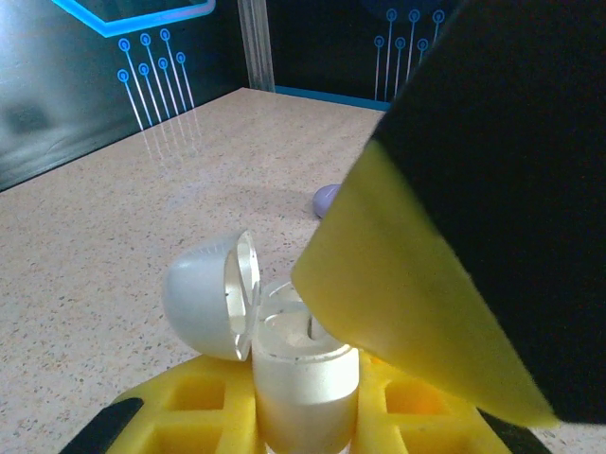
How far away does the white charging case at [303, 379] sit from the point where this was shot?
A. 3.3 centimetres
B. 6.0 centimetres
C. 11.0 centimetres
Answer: B.
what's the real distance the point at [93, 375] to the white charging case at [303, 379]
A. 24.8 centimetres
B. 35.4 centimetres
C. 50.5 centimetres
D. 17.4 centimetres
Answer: A.
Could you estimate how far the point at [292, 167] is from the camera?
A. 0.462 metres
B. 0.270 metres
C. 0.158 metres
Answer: A.
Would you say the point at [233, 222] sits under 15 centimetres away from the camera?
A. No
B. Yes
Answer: A.
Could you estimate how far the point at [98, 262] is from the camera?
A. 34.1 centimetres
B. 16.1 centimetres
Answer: A.
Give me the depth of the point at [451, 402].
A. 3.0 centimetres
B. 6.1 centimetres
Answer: B.
